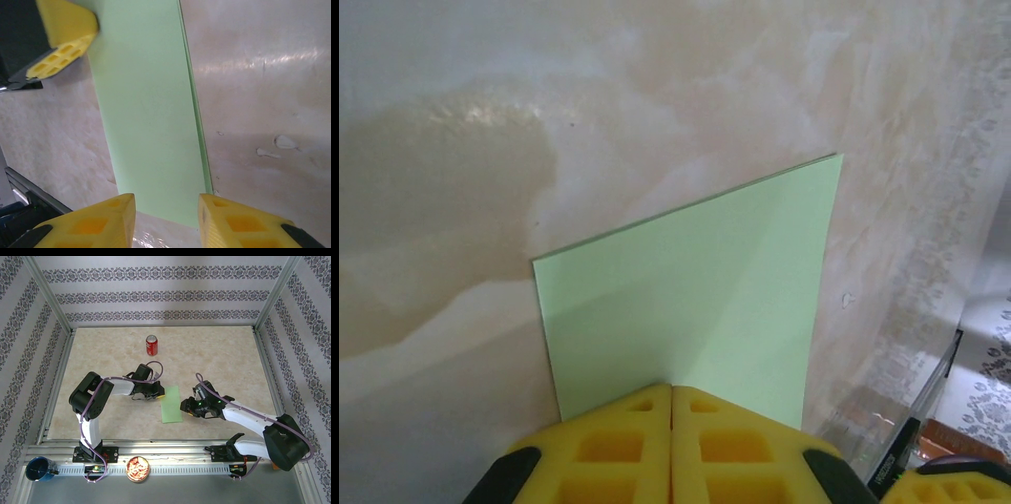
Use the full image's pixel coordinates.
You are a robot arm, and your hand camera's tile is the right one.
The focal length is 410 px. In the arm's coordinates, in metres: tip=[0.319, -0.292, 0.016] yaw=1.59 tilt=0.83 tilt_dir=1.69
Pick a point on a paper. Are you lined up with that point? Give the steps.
Paper: pixel (685, 304)
Spot straight below the gripper: (665, 402)
Offset right in the image ≈ 0.005 m
Offset up in the image ≈ 0.023 m
Image right, in the arm's axes = (cos(yaw), sin(yaw)) = (cos(1.59), sin(1.59)) = (-0.019, 1.000)
Image up, in the arm's axes = (-sin(yaw), cos(yaw)) = (-1.000, -0.019)
Move = offset right * image right + offset up * image up = 0.005 * (-0.019, 1.000) + 0.023 * (-1.000, -0.019) = (-0.023, 0.005) m
Target = tip + move = (0.319, -0.292) + (-0.023, 0.005) = (0.296, -0.287) m
Distance to move = sqrt((-0.023)^2 + 0.005^2) = 0.024 m
Lined up (within 0.02 m)? 0.024 >= 0.02, so no
